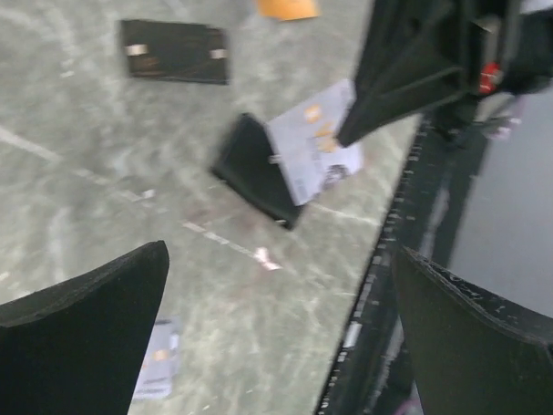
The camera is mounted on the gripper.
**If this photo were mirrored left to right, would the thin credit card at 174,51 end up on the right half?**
yes

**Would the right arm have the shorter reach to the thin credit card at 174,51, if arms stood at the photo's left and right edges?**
no

